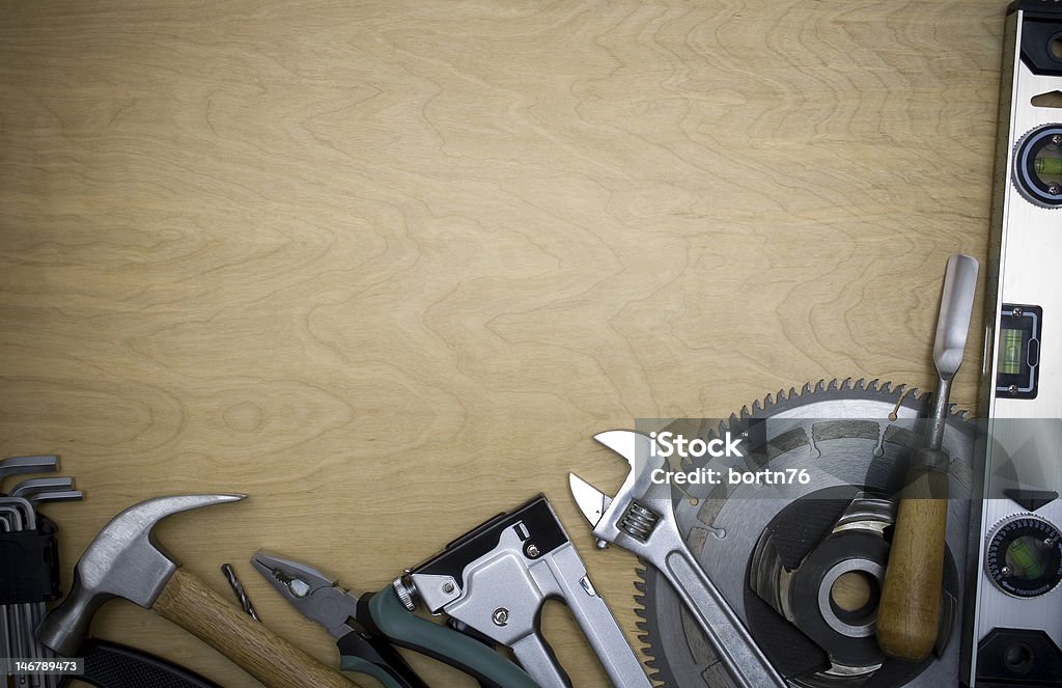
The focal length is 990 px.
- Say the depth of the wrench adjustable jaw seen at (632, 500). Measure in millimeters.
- From where the picture was taken, the wrench adjustable jaw seen at (632, 500) is about 602 millimeters away.
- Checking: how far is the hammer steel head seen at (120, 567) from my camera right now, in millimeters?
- The camera sees the hammer steel head seen at (120, 567) at a depth of 585 millimeters.
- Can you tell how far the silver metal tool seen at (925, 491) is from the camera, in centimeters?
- The distance between the lens and the silver metal tool seen at (925, 491) is 58.0 centimeters.
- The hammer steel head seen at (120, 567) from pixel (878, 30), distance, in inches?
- Going straight from the hammer steel head seen at (120, 567) to pixel (878, 30) covers 22.1 inches.
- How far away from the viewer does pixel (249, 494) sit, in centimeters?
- Looking through the camera, pixel (249, 494) is about 61.2 centimeters away.
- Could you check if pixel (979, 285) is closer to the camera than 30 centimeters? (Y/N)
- N
